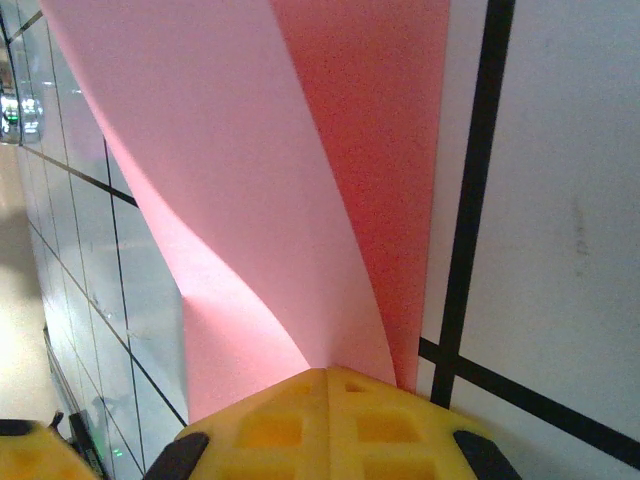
Estimate how far from the lens the point at column 628, row 340 is.
A. 24 millimetres
B. 44 millimetres
C. 154 millimetres
D. 83 millimetres
B.
Distance, the point at column 352, row 200 to the point at column 27, row 337?
A. 435 millimetres
B. 745 millimetres
B.
Depth of the point at column 395, row 326 from the viewer?
A. 36 millimetres
B. 10 millimetres
C. 69 millimetres
D. 19 millimetres
C.
Please identify which of the point at column 426, row 174 and the point at column 27, row 337 is nearest the camera.
A. the point at column 27, row 337
B. the point at column 426, row 174
B.
I want to know how far the point at column 43, row 410 is from the camera.
A. 472 millimetres
B. 674 millimetres
C. 964 millimetres
D. 1378 millimetres
B.
